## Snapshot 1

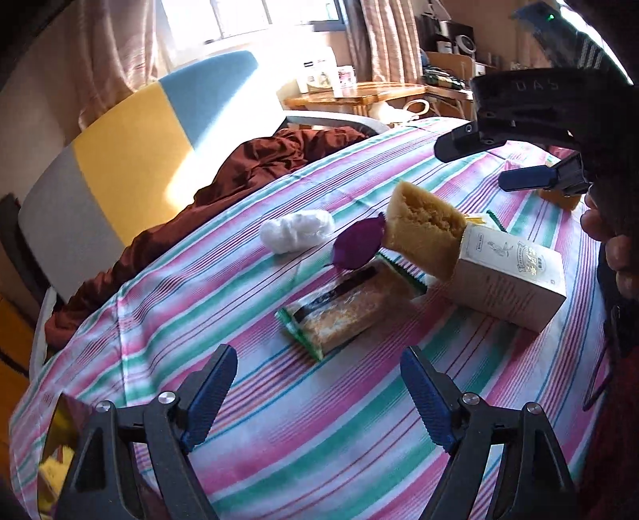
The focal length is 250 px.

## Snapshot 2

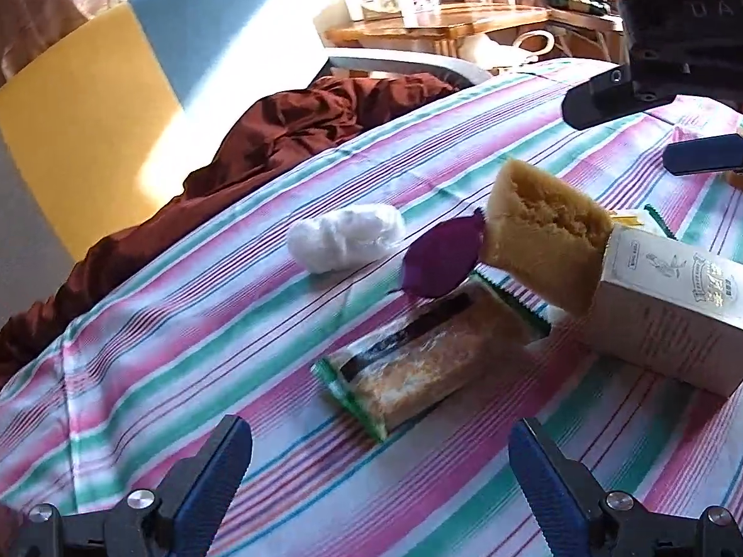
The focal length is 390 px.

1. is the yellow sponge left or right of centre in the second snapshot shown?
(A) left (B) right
B
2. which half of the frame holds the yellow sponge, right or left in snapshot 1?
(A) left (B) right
B
